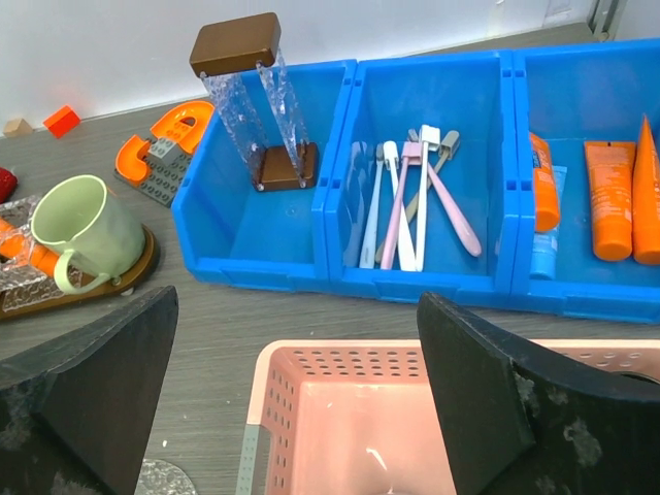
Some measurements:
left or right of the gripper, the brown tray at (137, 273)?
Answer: Left
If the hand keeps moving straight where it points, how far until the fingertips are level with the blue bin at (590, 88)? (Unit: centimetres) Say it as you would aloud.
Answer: Thirty-two centimetres
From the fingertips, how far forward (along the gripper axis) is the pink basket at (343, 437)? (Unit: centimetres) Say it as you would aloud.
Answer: Four centimetres
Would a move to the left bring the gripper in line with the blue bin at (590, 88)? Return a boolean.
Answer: False
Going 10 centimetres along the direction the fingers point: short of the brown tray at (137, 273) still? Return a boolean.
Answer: True
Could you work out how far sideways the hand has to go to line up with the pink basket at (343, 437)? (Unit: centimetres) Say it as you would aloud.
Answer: Right: four centimetres
